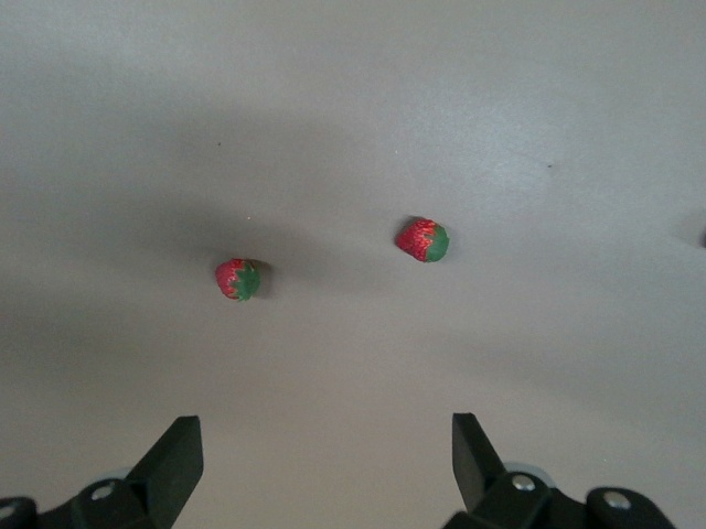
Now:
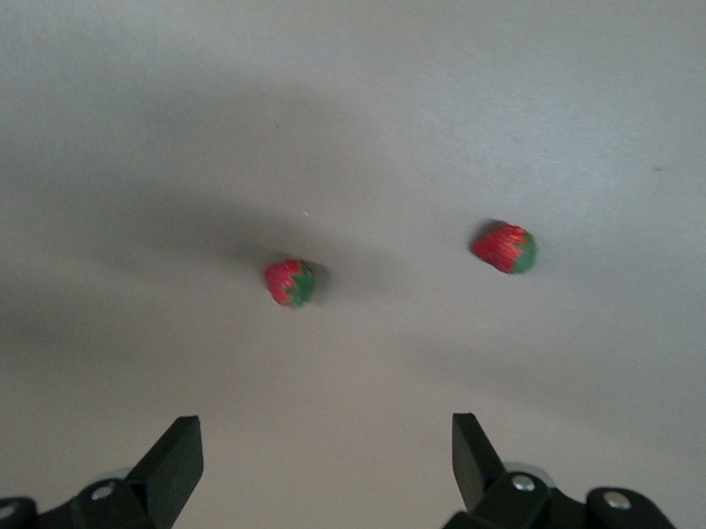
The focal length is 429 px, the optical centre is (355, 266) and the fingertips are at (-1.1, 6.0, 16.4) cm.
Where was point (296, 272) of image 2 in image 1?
[240, 269]
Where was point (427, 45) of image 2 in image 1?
[342, 70]
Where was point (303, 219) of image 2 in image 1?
[247, 222]
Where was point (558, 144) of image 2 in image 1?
[461, 148]
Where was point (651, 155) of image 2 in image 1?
[543, 155]
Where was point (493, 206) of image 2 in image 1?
[409, 203]
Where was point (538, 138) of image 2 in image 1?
[443, 143]
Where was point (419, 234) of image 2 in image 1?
[347, 230]
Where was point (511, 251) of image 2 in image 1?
[424, 242]
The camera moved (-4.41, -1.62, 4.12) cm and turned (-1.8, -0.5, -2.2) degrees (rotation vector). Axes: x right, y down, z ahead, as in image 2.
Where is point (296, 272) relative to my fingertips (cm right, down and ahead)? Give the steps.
In image 1: (240, 269)
Lens distortion: small
Without the rotation = (240, 269) rotated by (1.8, 0.5, 2.2) degrees = (244, 251)
Disparity in x = 244 - 296 = -52 px
Pixels from centre = 244 - 355 = -111 px
Depth = (focal length × move right - pixels from centre × move ahead) / disparity = (429 × (-4.41) - (-111) × 4.12) / (-52) = (-1891.89 - (-457.32)) / (-52) = -1434.57 / (-52) = 27.6 cm
Right of the camera = (x - centre x) × depth / focal length = (296 - 355) × 27.6 / 429 = -3.8 cm
Down from the camera = (y - centre y) × depth / focal length = (272 - 266) × 27.6 / 429 = 0.4 cm
From the fingertips = (right, down, depth) - fingertips = (-3.8, 0.4, 27.6) - (-1.1, 6.0, 16.4) = (-2.7, -5.6, 11.2) cm
If I closed now, would that point be between the fingertips? no
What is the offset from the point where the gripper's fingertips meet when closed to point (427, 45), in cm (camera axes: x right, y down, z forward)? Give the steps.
In image 1: (342, 70)
Lens distortion: small
Without the rotation = (342, 70) rotated by (1.8, 0.5, 2.2) degrees = (353, 53)
Disparity in x = 353 - 427 = -74 px
Pixels from centre = 353 - 355 = -2 px
Depth = (focal length × move right - pixels from centre × move ahead) / disparity = (429 × (-4.41) - (-2) × 4.12) / (-74) = (-1891.89 - (-8.24)) / (-74) = -1883.65 / (-74) = 25.5 cm
Right of the camera = (x - centre x) × depth / focal length = (427 - 355) × 25.5 / 429 = 4.3 cm
Down from the camera = (y - centre y) × depth / focal length = (45 - 266) × 25.5 / 429 = -13.1 cm
From the fingertips = (right, down, depth) - fingertips = (4.3, -13.1, 25.5) - (-1.1, 6.0, 16.4) = (5.4, -19.1, 9.1) cm
If I closed now, would that point be between the fingertips? no
